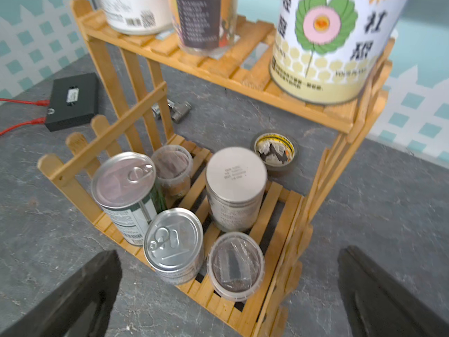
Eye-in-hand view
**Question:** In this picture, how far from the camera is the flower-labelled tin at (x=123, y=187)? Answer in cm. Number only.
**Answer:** 28.1

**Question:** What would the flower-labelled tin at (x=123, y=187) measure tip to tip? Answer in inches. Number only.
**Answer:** 3.6

